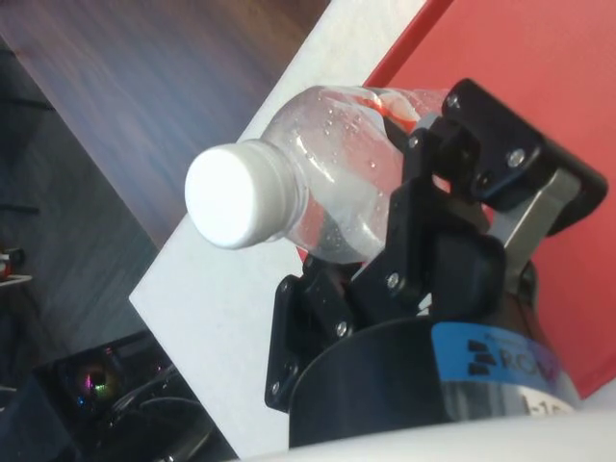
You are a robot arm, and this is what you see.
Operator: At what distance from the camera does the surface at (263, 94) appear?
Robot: 52.8 centimetres
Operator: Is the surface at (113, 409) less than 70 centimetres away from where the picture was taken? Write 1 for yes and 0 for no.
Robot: 0
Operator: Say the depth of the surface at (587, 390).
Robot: 39.0 centimetres
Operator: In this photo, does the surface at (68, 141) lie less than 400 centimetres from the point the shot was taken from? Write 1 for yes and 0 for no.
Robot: 1
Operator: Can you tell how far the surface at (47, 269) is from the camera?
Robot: 207.6 centimetres
